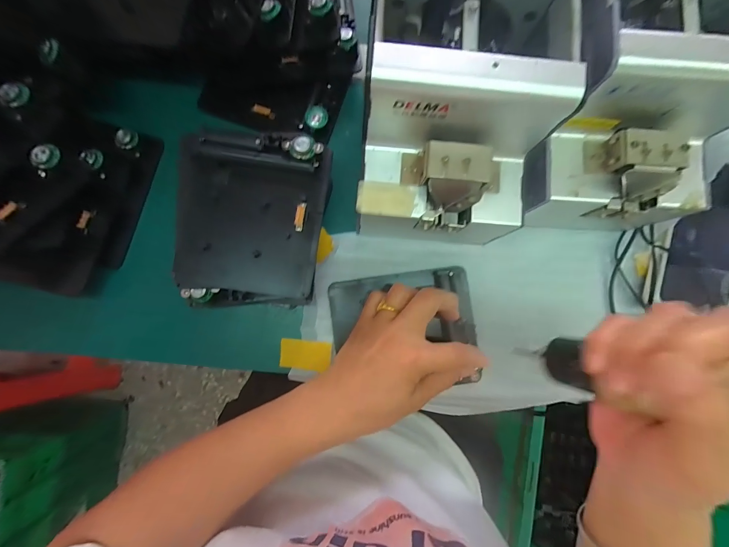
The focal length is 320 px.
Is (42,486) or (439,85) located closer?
(439,85)

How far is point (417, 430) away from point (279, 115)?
409 millimetres

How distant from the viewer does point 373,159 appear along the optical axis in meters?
0.240

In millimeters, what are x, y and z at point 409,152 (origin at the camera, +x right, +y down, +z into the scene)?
(33, -90, 240)

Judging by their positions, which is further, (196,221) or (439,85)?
(196,221)

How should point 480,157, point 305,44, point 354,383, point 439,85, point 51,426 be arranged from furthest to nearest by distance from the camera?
point 51,426, point 305,44, point 354,383, point 480,157, point 439,85

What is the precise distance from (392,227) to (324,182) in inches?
3.13

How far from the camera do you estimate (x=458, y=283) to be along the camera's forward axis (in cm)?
30.7

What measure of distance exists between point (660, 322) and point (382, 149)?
0.649 feet

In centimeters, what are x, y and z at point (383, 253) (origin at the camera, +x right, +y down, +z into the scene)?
(1.8, -2.0, 31.8)

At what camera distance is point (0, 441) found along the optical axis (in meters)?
0.776

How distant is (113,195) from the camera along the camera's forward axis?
0.949 feet

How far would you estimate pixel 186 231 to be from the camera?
259 millimetres

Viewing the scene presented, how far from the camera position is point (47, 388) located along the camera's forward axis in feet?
2.740

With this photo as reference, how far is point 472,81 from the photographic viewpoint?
0.181 m

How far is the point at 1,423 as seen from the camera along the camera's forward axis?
755 mm

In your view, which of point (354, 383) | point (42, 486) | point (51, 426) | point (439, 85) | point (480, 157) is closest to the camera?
point (439, 85)

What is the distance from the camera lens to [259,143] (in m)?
0.259

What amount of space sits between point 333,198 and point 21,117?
237 mm

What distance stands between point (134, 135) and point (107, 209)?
0.071m

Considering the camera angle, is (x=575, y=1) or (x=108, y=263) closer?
(x=575, y=1)

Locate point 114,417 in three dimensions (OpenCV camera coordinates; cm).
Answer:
(-75.9, 43.7, 97.5)

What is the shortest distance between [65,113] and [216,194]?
0.135 metres
